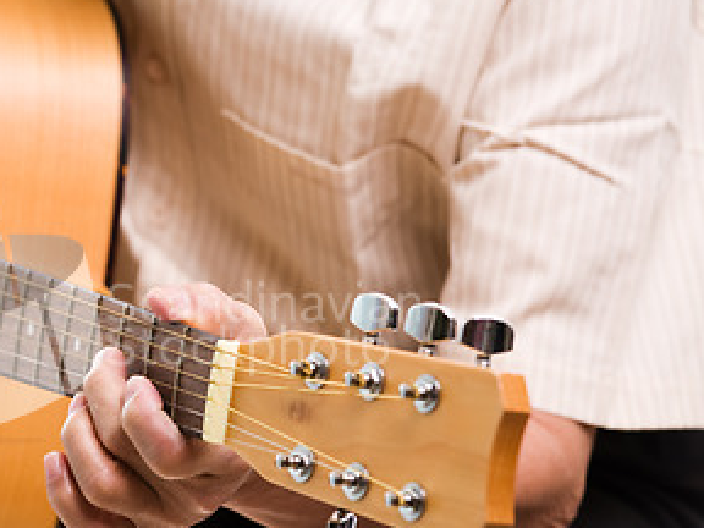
Is it the spot at (x=233, y=162) or the guitar headstock that's closer to the camera? the guitar headstock
What's the z-distance of the spot at (x=253, y=187) from the camera? A rough figure will do. approx. 1.7 m
How far apart are the guitar headstock located at (x=382, y=424) and the spot at (x=233, y=162) in real space, point to point? A rough figure will do. approx. 0.6 m
Is the spot at (x=113, y=89) or the spot at (x=338, y=419) the nearer one? the spot at (x=338, y=419)
